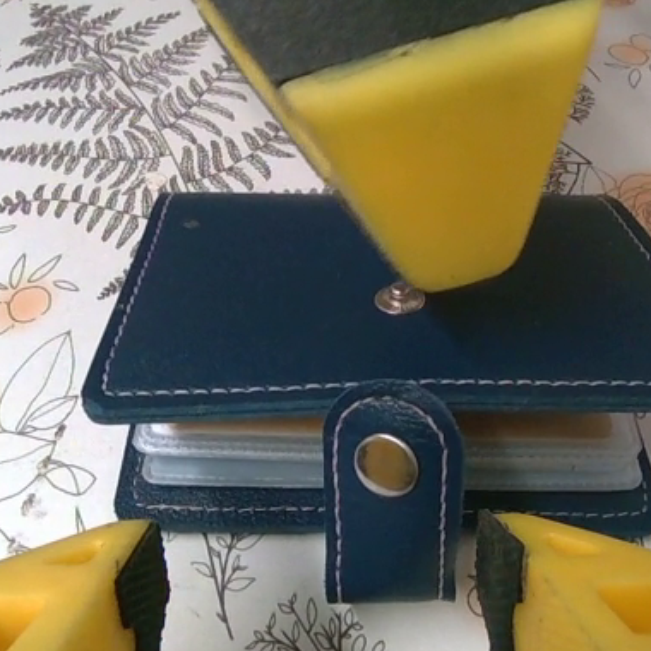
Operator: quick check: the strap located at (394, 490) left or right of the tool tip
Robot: Right
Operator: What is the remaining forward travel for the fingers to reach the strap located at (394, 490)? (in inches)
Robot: 0.3 inches
